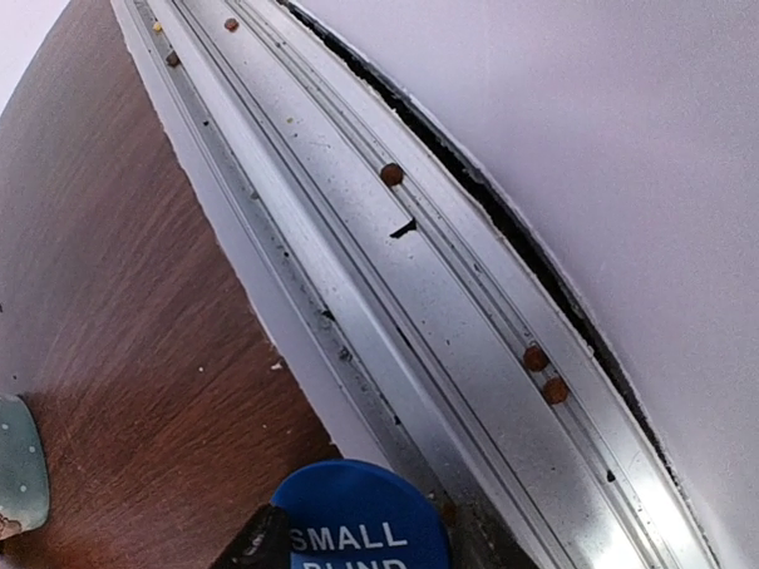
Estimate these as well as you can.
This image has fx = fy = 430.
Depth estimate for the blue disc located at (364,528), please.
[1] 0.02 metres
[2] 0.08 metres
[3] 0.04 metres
[2]
